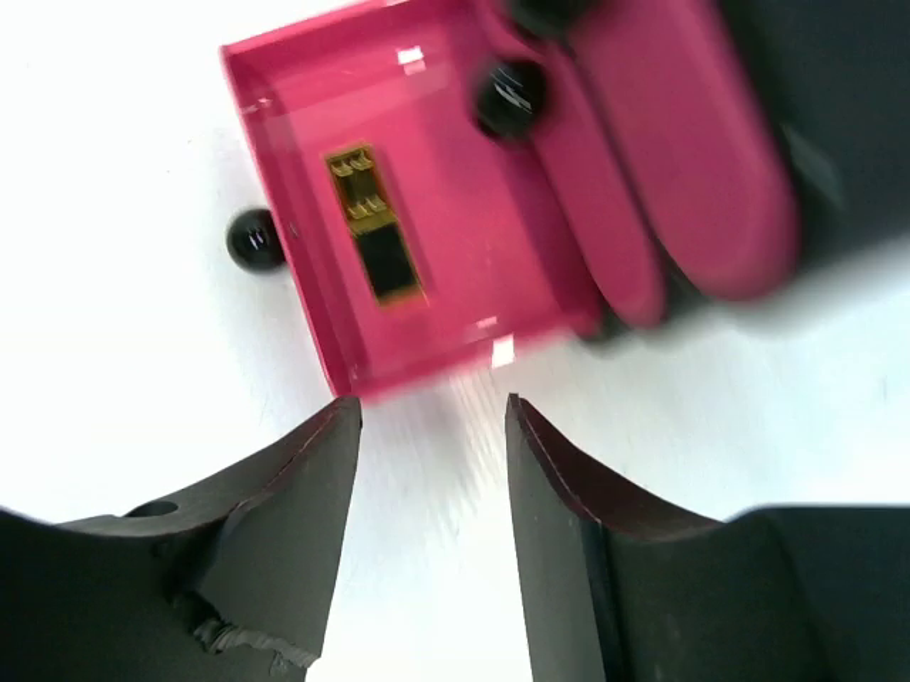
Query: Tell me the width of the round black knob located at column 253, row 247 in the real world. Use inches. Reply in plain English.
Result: From the image, the width of the round black knob located at column 253, row 247 is estimated at 0.9in.
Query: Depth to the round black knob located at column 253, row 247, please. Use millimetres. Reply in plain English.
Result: Measured from the camera, the round black knob located at column 253, row 247 is 244mm away.
